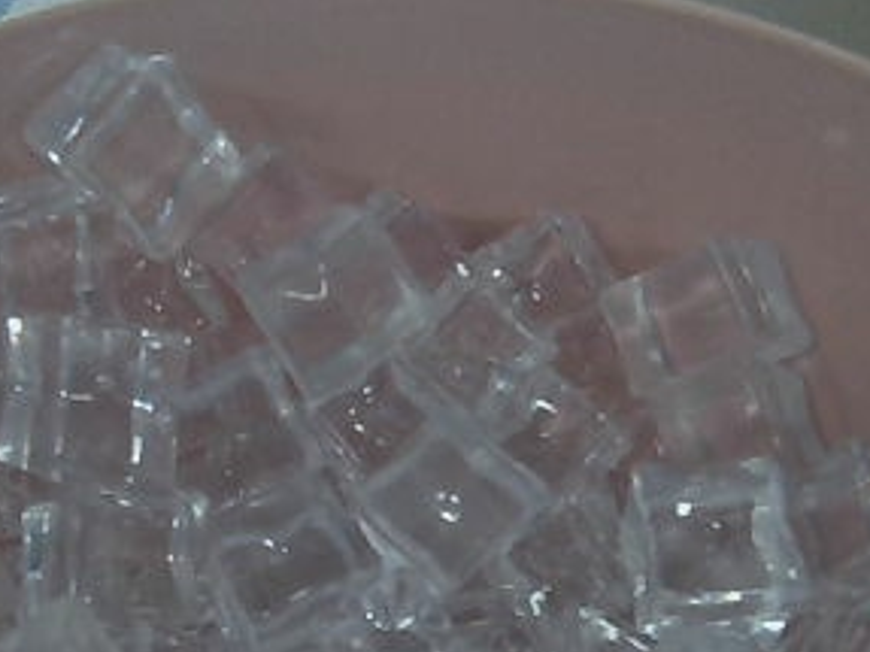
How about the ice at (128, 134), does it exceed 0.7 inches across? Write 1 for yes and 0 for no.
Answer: 1
